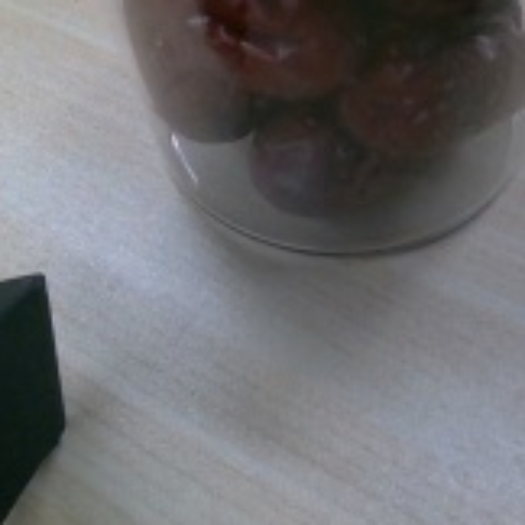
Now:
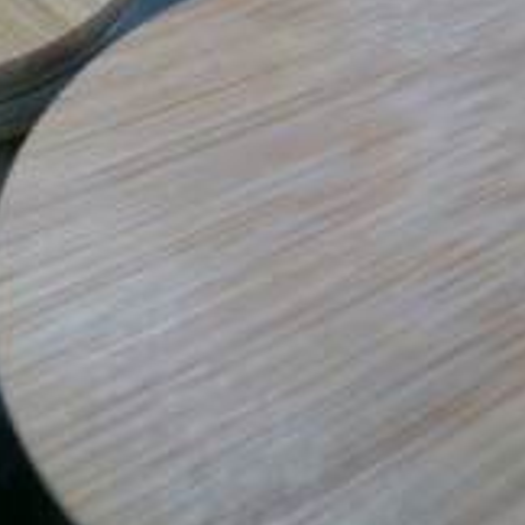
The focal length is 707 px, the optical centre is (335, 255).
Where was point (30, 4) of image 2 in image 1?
out of view
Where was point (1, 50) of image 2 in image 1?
out of view
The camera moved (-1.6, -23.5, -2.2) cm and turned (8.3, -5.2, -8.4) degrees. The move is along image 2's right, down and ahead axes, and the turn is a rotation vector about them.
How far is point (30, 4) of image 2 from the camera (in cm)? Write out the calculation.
In image 1: out of view, so can't triangulate
Depth by eye ~ 11.2 cm
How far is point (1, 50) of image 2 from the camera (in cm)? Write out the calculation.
In image 1: out of view, so can't triangulate
Depth by eye ~ 10.6 cm
